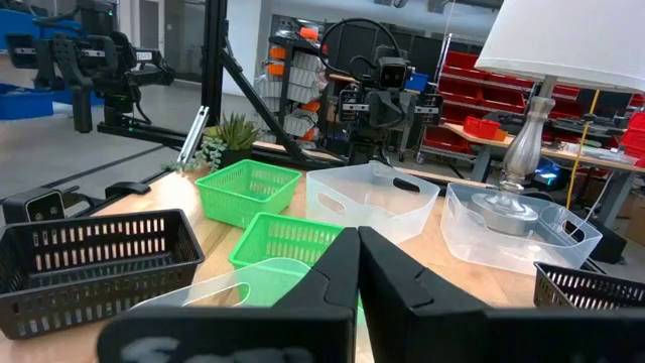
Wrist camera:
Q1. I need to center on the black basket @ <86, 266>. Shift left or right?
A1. left

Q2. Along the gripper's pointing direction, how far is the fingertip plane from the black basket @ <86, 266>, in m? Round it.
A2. 0.19 m

